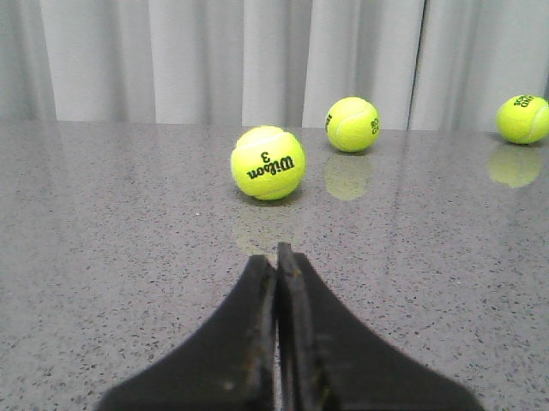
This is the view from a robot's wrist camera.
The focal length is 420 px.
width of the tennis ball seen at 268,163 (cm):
7.0
